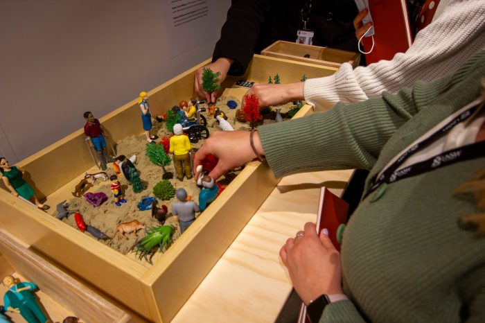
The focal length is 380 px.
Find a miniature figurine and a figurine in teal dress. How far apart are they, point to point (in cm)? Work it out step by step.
Miniature figurine: pixel (97, 138), depth ~ 84.7 cm
Figurine in teal dress: pixel (146, 116), depth ~ 92.5 cm
Offset in the image plane ~ 10.6 cm
Depth offset = 92.5 - 84.7 = 7.8 cm
Total distance = sqrt(offset in the image plane**2 + depth offset**2) = sqrt(10.6**2 + 7.8**2) = 13.2 cm
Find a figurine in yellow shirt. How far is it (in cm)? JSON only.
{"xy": [181, 152], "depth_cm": 80.8}
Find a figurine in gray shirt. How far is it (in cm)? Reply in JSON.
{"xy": [184, 209], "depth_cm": 67.1}
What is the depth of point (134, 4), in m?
1.121
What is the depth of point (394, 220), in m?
0.503
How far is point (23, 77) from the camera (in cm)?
89.9
